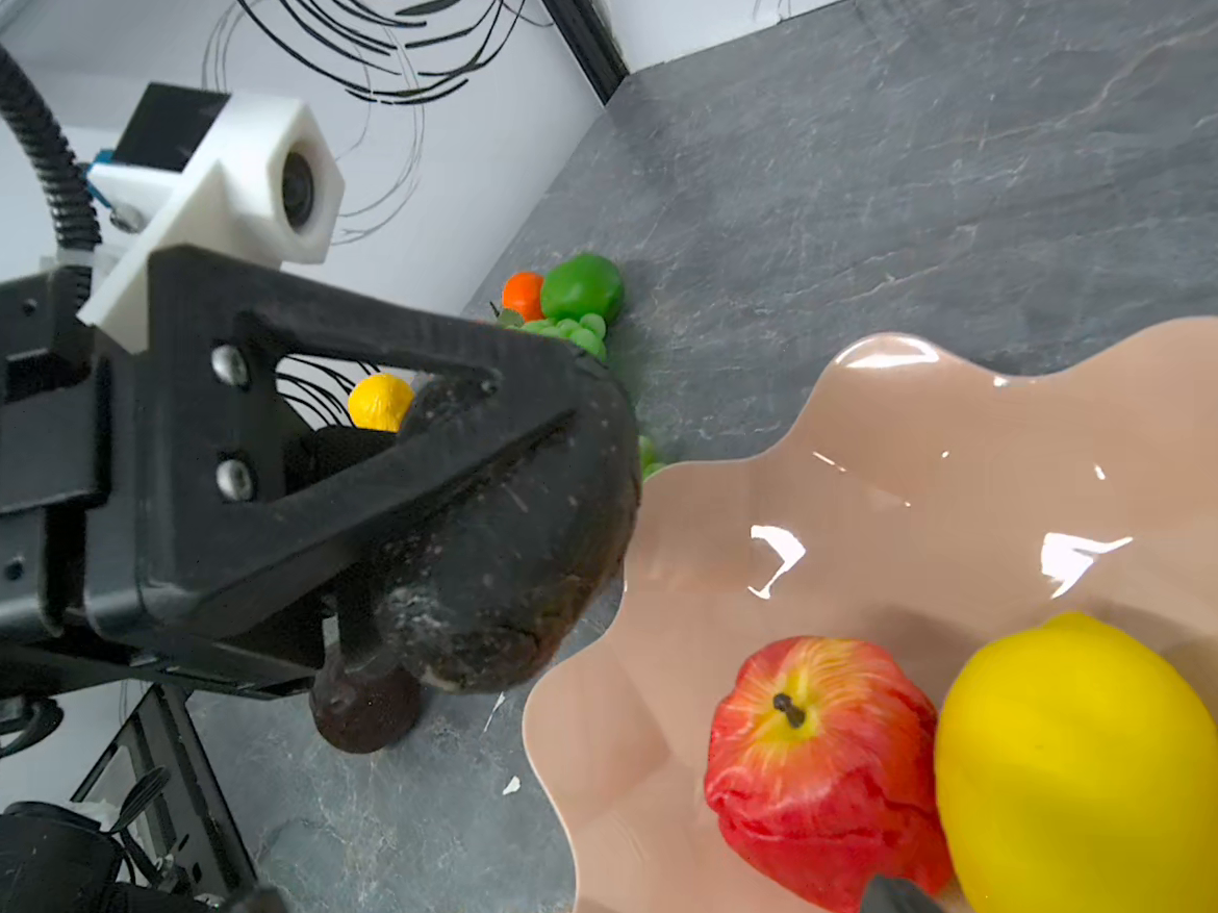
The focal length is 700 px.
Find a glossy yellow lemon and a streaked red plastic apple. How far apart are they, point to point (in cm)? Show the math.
Glossy yellow lemon: at (1089, 817), depth ≈ 15.0 cm
Streaked red plastic apple: at (818, 774), depth ≈ 18.2 cm
Offset in the image plane ≈ 4.7 cm
Depth offset = 18.2 − 15.0 = 3.2 cm
Straight-line distance = √(offset in the image plane² + depth offset²) = √(4.7² + 3.2²) = 5.7 cm
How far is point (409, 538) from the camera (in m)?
0.128
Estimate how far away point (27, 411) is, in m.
0.116
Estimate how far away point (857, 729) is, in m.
0.184
